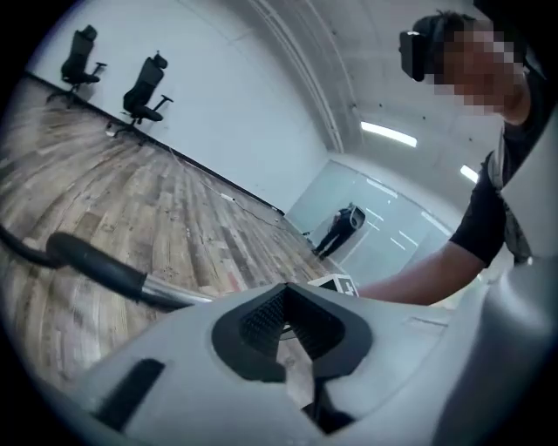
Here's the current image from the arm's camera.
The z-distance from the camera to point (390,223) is 2.5 metres.
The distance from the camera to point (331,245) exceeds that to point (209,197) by 1.3 metres.
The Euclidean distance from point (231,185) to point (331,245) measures 2.6 metres.
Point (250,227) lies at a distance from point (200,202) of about 0.7 metres.
